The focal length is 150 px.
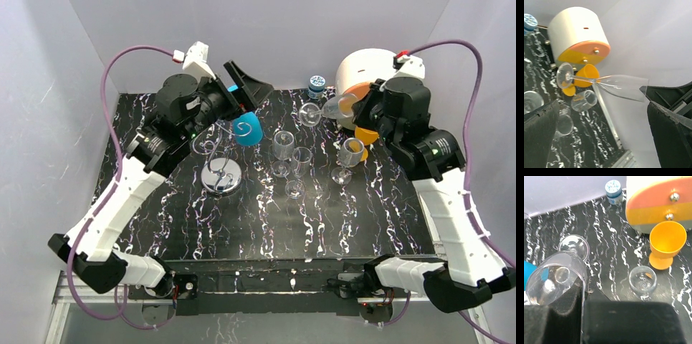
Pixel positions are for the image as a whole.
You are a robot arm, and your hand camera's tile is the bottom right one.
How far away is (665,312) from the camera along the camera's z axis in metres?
0.03

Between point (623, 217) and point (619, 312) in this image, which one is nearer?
point (619, 312)

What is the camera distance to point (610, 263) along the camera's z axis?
565mm

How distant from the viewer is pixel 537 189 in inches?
23.84

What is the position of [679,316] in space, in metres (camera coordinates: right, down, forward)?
(0.210, 0.168, 0.468)

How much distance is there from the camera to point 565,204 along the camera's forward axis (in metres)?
0.69

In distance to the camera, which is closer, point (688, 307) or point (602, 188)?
point (688, 307)

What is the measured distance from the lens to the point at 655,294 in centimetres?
50.0

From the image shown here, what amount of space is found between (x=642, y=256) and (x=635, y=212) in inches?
6.89

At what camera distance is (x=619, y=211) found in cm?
62.8

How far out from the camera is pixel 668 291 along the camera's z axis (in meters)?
0.50

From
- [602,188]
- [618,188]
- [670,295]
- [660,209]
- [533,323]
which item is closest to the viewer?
[533,323]

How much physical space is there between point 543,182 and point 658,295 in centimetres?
60.0

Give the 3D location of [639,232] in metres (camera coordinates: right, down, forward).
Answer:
(0.115, -0.102, 0.569)

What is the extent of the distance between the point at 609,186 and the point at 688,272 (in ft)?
1.37

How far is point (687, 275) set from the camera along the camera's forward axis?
499 millimetres

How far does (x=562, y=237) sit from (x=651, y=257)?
0.38 m
